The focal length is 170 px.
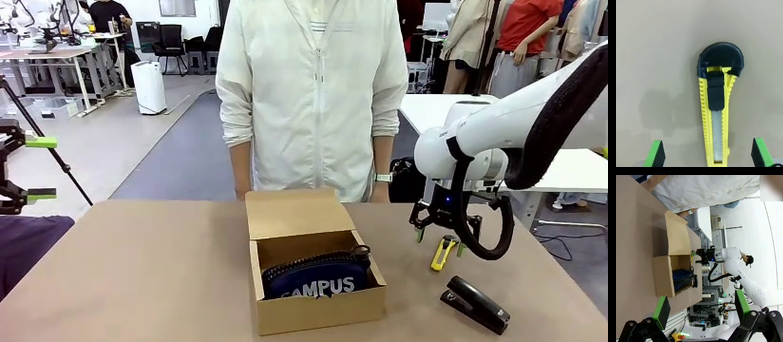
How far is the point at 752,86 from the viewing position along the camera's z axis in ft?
0.475

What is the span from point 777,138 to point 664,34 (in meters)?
0.159

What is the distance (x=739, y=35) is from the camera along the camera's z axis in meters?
0.130

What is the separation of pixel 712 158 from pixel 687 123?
0.160 ft

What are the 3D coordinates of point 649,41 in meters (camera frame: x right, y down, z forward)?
(-0.042, -0.036, 0.133)

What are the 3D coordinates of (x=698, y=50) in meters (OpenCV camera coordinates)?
(-0.001, -0.027, 0.135)

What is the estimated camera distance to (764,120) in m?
0.157

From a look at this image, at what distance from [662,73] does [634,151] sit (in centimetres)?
10.8

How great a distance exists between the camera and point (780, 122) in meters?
0.158

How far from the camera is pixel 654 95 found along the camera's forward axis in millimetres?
151

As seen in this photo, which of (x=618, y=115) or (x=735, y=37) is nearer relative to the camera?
(x=735, y=37)

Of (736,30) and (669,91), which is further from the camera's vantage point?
(669,91)

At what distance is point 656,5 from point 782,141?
0.190 metres

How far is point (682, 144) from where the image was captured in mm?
170

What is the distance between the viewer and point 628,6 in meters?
0.123

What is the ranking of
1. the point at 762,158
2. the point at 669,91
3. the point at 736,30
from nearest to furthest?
the point at 762,158 < the point at 736,30 < the point at 669,91

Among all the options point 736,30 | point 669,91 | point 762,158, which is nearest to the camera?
point 762,158

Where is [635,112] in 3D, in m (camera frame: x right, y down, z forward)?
(-0.066, 0.029, 0.158)

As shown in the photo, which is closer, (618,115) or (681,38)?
(681,38)

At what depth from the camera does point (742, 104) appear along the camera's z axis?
0.496 ft

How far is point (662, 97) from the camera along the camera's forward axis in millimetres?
151

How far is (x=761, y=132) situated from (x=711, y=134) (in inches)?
2.18

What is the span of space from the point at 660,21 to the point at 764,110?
12.6 centimetres
